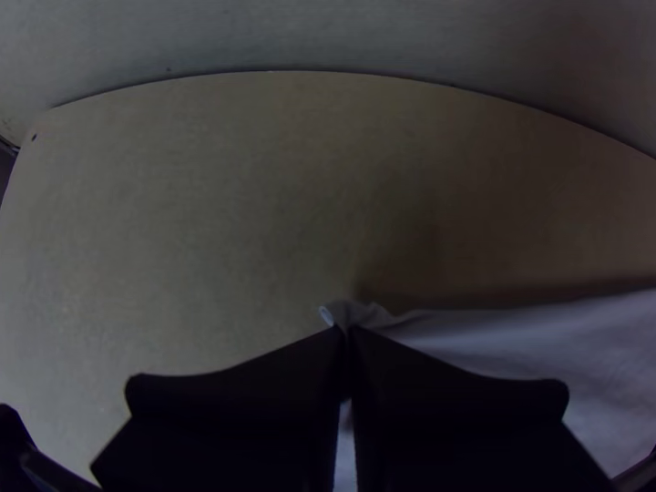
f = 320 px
the surface at [524, 374] depth (centimetres)	12
depth to the surface at [158, 39] (centimetres)	15
estimated depth of the surface at [220, 293] (centimetres)	13
camera depth of the surface at [527, 362] (centimetres)	12
distance to the surface at [449, 156] minus distance to the surface at [375, 345] (centimetres)	7
Euclidean the surface at [524, 374]–the surface at [428, 28] (centimetres)	19
camera-to-surface at [428, 28] distance (centimetres)	14
est. distance the surface at [158, 39] to the surface at [527, 362] (centimetres)	28
